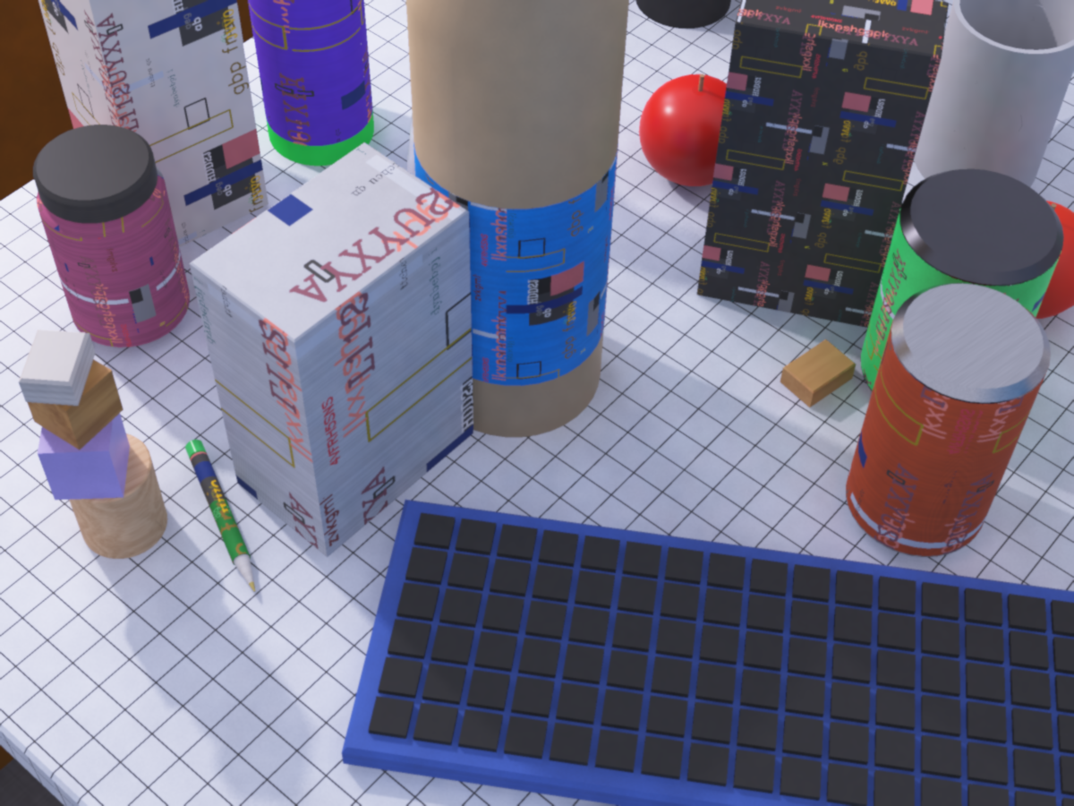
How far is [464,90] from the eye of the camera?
61.7 cm

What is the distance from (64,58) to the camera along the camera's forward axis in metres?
0.800

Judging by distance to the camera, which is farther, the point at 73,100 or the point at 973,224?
the point at 73,100

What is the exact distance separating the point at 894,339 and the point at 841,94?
4.89 inches

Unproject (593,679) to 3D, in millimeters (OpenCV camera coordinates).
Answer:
(24, 117, 679)

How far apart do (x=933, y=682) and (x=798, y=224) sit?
0.235 m

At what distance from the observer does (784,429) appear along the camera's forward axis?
0.787m

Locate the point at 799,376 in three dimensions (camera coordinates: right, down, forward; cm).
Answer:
(13.0, -1.3, 79.1)

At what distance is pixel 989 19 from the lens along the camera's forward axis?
87.3cm

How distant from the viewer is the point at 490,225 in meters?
0.668

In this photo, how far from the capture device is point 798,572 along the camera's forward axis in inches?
28.13

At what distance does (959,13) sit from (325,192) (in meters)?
0.364

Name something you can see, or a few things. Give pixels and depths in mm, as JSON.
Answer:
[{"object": "keyboard", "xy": [707, 672], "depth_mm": 682}, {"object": "block", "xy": [56, 367], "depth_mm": 645}]

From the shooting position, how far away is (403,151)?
35.69 inches

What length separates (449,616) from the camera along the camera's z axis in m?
0.697

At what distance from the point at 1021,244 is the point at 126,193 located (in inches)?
16.04

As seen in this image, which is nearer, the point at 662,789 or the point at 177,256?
the point at 662,789

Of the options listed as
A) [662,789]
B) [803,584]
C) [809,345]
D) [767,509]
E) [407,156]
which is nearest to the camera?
[662,789]
